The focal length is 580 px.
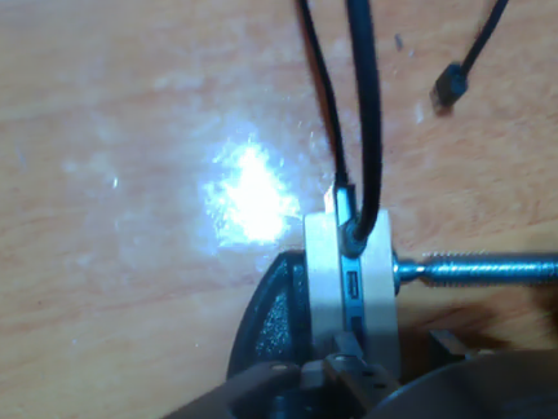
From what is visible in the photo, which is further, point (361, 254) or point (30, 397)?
point (30, 397)

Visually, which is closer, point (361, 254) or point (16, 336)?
point (361, 254)

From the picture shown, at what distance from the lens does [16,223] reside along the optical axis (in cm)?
28.8

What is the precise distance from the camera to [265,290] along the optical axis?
268 mm

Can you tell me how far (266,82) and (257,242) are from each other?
8.0cm

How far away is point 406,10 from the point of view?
11.59 inches

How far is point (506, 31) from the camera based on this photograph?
29.4 centimetres

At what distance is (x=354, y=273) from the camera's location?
0.847ft

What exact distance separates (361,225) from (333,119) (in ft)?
0.305

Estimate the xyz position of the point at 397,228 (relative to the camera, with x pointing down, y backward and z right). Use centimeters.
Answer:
(0.9, -28.7, 5.8)

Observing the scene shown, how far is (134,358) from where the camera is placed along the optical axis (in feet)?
0.930

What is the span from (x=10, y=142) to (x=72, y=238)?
0.056 metres

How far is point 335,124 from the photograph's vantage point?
0.946 ft

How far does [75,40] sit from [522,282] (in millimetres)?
246

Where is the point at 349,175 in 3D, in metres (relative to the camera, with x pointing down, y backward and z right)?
(-0.017, -0.288, 0.035)

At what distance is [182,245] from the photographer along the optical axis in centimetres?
28.7

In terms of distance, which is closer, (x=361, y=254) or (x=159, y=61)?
(x=361, y=254)

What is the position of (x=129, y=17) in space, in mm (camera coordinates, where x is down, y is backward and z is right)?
(-96, -294, -74)

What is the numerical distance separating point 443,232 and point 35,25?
0.227 metres

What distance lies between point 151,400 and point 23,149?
0.137 meters

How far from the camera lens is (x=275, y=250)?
0.941ft
